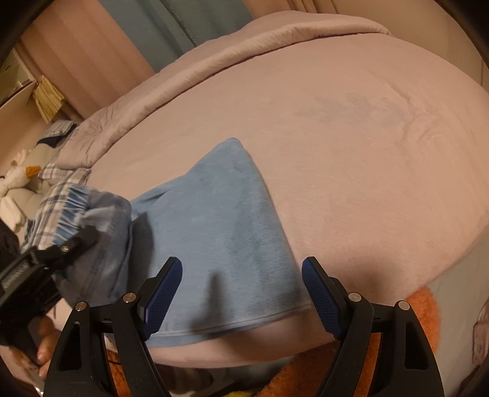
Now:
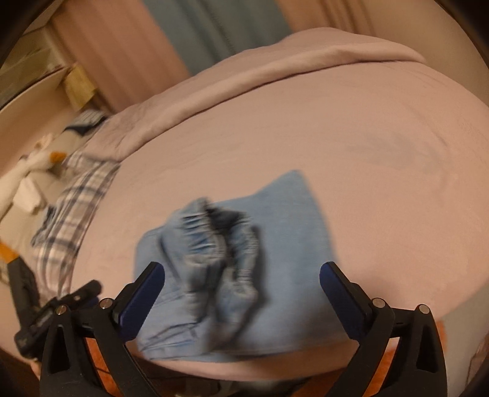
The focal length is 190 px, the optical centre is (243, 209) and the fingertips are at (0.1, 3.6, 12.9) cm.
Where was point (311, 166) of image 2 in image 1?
[256, 135]
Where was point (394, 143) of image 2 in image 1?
[348, 103]
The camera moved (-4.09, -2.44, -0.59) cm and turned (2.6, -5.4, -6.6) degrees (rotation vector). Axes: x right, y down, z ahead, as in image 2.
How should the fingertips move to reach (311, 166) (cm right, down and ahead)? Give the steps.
In image 1: (256, 135)
Lens distortion: too large to triangulate
Estimated depth: about 24.5 cm
Right of the camera: about 9.3 cm
Down from the camera: about -5.9 cm
From the fingertips = (right, down, depth) - fingertips = (9.3, -5.9, 24.5) - (0.1, 3.6, 12.9) = (9.2, -9.5, 11.6) cm
Between the fingers? no
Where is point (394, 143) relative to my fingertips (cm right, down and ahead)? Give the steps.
In image 1: (348, 103)
Lens distortion: too large to triangulate
Estimated depth: about 19.7 cm
Right of the camera: about 21.7 cm
Down from the camera: about -9.5 cm
From the fingertips = (right, down, depth) - fingertips = (21.7, -9.5, 19.7) - (0.1, 3.6, 12.9) = (21.6, -13.1, 6.8) cm
Between the fingers? no
